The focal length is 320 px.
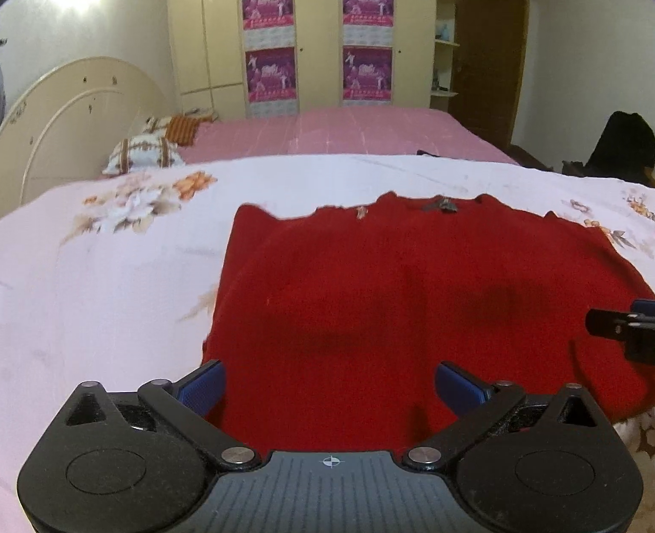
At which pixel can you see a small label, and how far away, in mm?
[440, 204], 338 mm

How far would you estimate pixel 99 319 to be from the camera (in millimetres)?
223

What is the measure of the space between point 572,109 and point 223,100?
2982mm

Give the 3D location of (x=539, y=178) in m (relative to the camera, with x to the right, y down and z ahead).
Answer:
(0.366, -0.159, 0.446)

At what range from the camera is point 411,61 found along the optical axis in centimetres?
205.8

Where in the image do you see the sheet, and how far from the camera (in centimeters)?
(97, 299), 24.3 centimeters

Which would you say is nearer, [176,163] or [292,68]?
[176,163]

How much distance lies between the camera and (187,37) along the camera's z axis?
1801mm

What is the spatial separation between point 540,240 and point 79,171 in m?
1.594

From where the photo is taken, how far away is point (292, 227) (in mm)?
275

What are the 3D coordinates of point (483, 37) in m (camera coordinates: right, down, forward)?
(1.460, -2.209, 2.160)

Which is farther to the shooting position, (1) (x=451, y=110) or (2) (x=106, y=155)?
(1) (x=451, y=110)

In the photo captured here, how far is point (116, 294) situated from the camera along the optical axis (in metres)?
0.248

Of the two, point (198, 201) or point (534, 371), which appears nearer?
point (534, 371)

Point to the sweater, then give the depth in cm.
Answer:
(395, 290), 20.3 cm

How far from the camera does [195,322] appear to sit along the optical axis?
22.5 centimetres

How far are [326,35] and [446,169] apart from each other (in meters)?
2.176

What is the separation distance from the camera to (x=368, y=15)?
1.803 m

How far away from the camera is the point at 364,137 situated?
125.6cm

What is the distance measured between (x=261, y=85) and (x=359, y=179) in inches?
88.24
